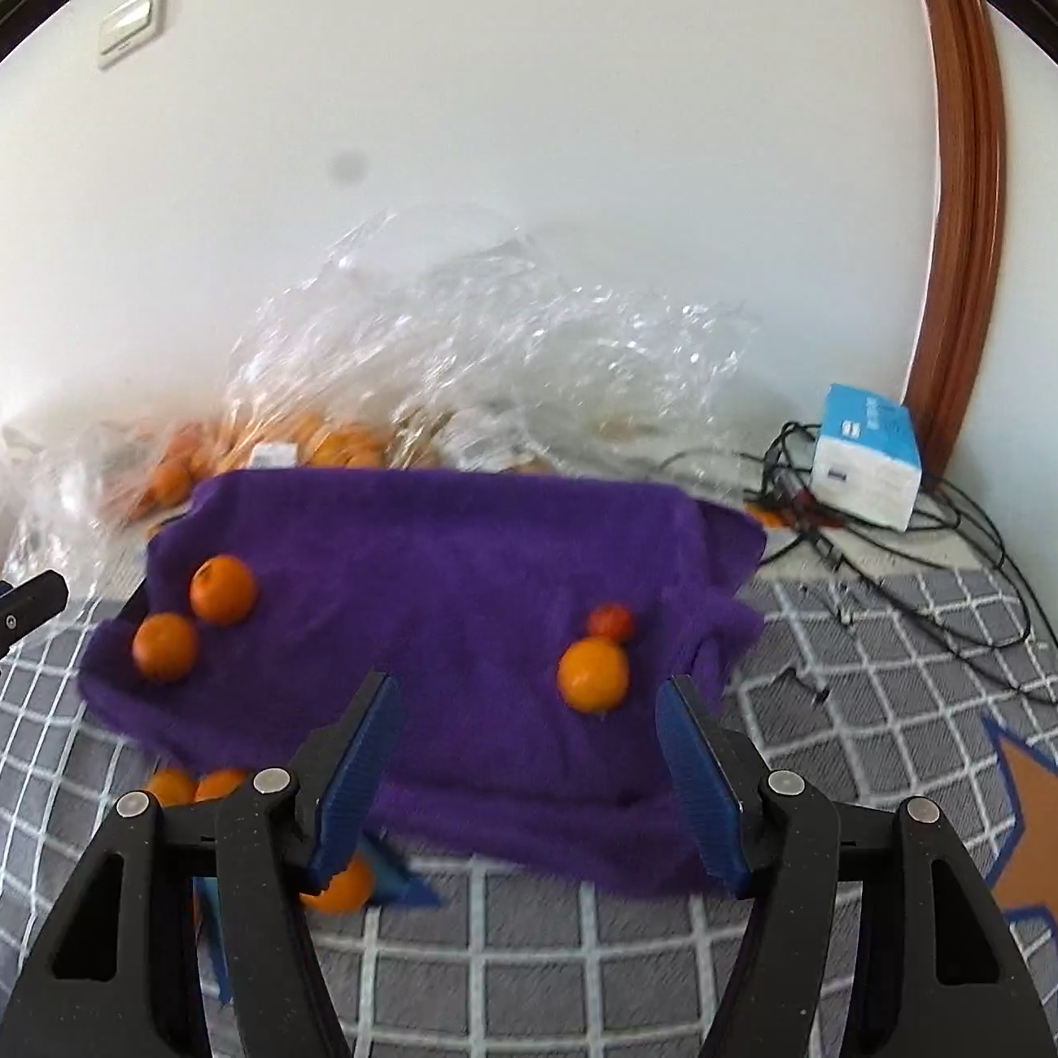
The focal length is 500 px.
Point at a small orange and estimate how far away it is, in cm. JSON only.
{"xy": [596, 666], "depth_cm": 21.2}
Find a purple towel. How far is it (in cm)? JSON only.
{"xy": [460, 585], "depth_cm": 28.4}
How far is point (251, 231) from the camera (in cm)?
32.6
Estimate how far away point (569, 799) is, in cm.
18.8
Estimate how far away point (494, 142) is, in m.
0.296
